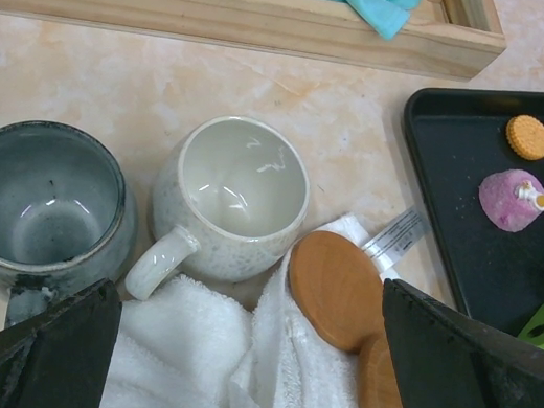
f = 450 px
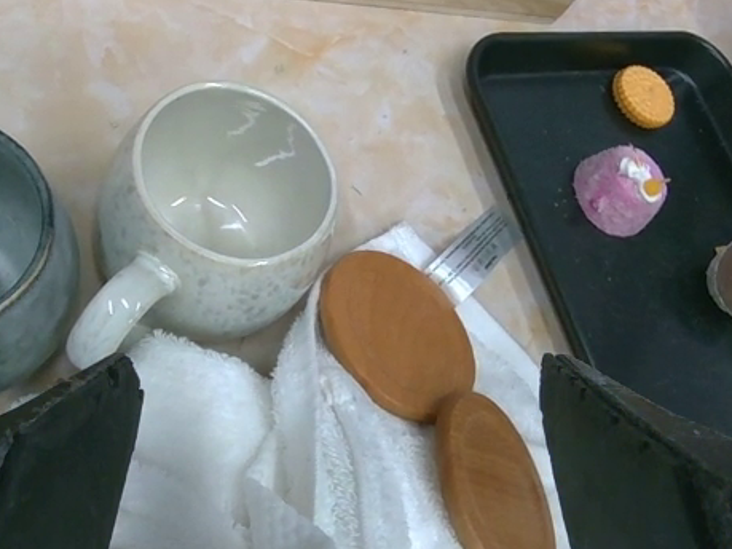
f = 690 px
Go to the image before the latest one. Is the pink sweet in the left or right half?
right
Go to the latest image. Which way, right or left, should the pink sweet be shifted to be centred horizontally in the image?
left
